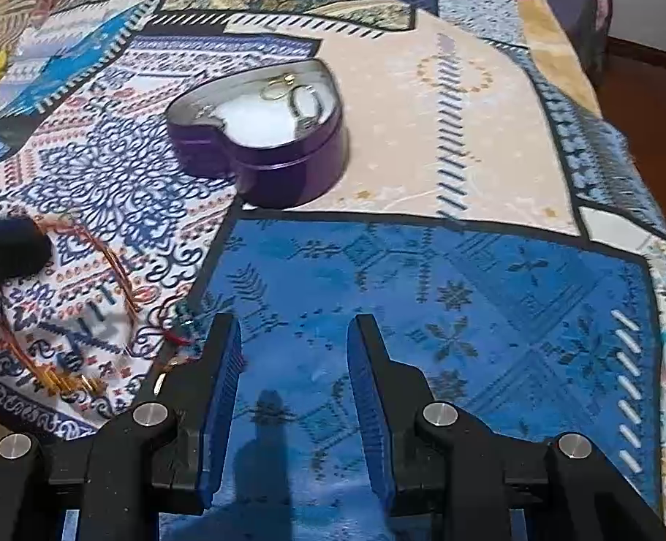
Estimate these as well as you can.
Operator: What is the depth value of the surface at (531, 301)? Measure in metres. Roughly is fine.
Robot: 0.17 m.
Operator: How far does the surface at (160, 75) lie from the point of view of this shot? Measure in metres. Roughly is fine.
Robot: Estimated at 0.32 m.
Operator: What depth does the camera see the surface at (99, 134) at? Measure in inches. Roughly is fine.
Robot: It's about 11 in away.
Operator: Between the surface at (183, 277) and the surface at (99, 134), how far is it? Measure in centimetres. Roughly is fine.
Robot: Just about 15 cm.
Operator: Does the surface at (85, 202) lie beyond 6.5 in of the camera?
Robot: Yes.
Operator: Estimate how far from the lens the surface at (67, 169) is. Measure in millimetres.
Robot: 244 mm or so.
